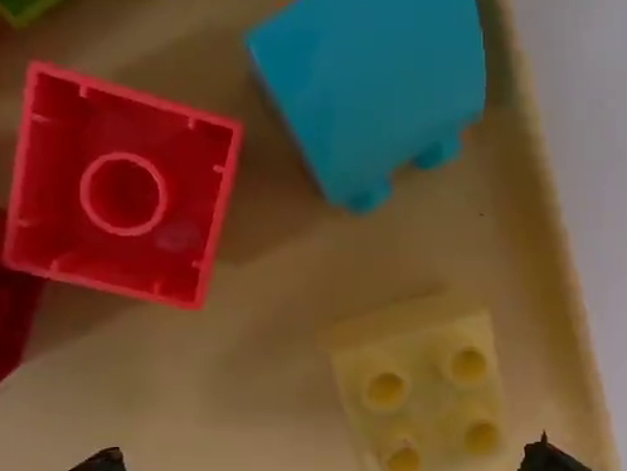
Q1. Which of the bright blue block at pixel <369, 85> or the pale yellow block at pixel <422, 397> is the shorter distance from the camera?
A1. the bright blue block

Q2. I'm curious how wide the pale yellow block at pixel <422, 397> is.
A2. roughly 3.2 cm

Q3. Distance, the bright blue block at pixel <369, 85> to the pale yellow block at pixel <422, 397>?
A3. roughly 5.9 cm

